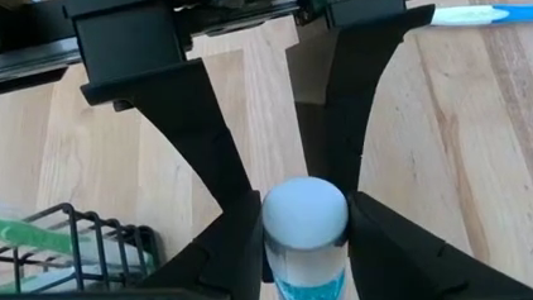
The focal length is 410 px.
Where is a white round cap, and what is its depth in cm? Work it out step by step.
Location: (306, 201)
Endpoints: (305, 177), (305, 250)
Apparent size = 250 - 177 = 73 px
Physical size ≈ 1.9 cm
Distance from the camera = focal length * physical size / apparent size = 410 * 1.9 / 73 = 10.7 cm
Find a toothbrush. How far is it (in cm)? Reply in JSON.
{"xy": [471, 15], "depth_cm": 30.7}
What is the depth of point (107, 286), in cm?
22.6
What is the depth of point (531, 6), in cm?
29.8
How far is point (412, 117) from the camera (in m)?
0.298
